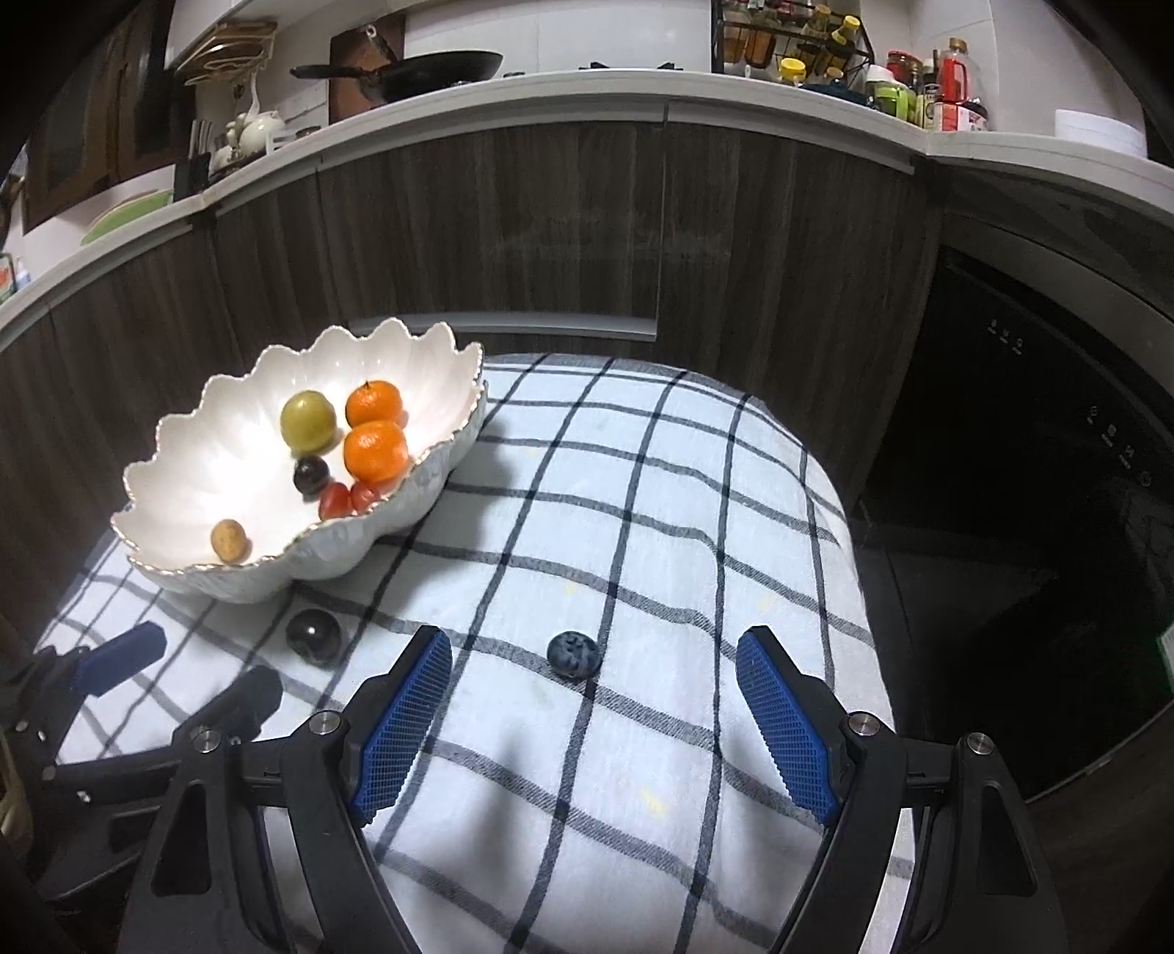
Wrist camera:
Input: Planning a pinch grasp: is the blueberry narrower than the 2 in finger gap? Yes or no?
Output: Yes
Input: Along the viewing direction, how far away is the blueberry? (Unit: inches) Digits only.
Output: 7.1
